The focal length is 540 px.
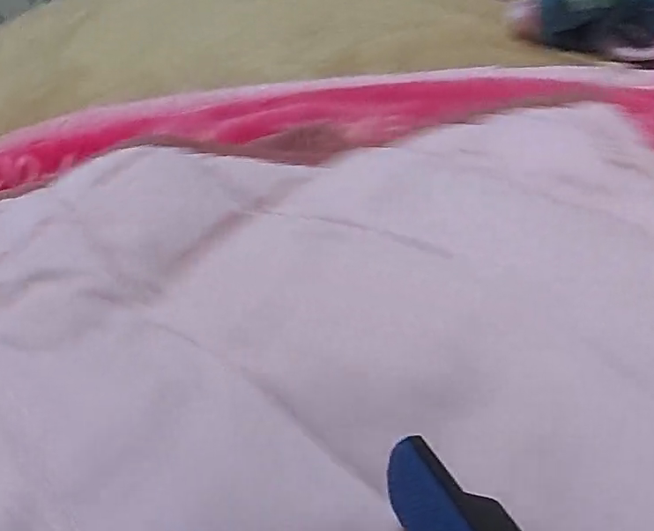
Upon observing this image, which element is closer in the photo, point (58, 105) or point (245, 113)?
point (245, 113)

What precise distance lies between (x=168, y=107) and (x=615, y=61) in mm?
491

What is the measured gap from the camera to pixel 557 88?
45.5cm

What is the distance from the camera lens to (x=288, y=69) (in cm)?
59.0

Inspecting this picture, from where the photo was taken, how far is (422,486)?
103 millimetres

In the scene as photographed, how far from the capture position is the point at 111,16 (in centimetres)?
94.3

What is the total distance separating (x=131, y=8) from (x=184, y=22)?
254mm

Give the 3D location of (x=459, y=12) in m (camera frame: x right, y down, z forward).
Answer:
(0.198, -0.337, 0.667)

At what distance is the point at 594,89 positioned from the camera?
0.450 m

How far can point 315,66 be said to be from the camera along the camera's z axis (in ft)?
1.915

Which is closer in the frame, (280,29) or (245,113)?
(245,113)

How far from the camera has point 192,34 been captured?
2.429ft

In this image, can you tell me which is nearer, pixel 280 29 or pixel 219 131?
pixel 219 131

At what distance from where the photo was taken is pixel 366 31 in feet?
2.129

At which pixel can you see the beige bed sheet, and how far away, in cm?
(186,17), 81.8 cm

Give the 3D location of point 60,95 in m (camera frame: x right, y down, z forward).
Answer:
(-0.360, -0.247, 0.664)

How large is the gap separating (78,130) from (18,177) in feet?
0.268

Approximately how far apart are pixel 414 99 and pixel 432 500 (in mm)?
414
